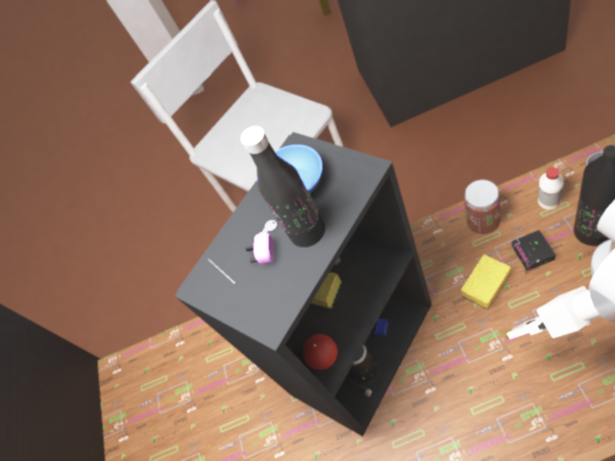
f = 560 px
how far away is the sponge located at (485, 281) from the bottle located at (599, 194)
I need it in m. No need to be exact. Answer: around 0.3 meters
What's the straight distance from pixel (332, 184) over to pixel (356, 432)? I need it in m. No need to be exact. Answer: around 0.6 meters
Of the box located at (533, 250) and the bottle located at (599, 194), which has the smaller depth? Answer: the bottle
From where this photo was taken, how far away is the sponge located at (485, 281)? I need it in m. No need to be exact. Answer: around 1.3 meters
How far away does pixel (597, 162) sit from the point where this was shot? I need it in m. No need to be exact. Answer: around 1.1 meters
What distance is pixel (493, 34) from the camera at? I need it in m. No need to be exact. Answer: around 2.3 meters
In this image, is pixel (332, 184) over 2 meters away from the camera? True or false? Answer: false
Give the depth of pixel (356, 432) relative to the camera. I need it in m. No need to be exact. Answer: around 1.2 meters
